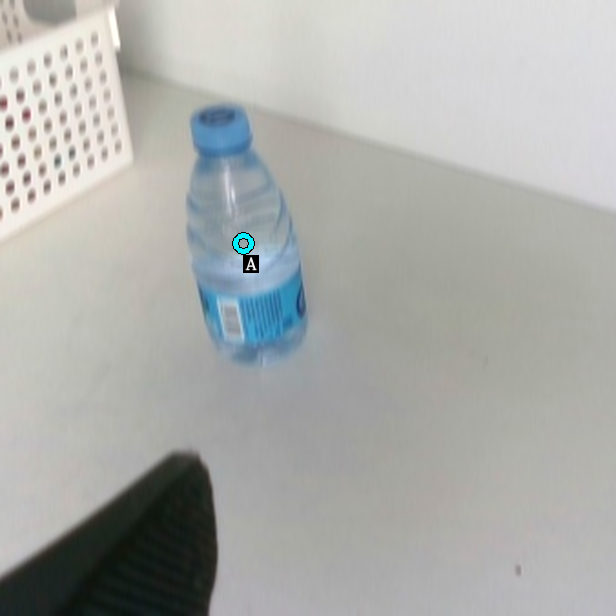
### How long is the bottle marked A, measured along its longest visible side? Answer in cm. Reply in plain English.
The longest visible dimension of the bottle marked A is 16.7cm.

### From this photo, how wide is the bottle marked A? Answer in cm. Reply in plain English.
The real width of the bottle marked A is roughly 6.4cm.

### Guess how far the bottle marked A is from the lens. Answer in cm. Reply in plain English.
Along the camera's viewing axis, the bottle marked A is 48.2cm out.

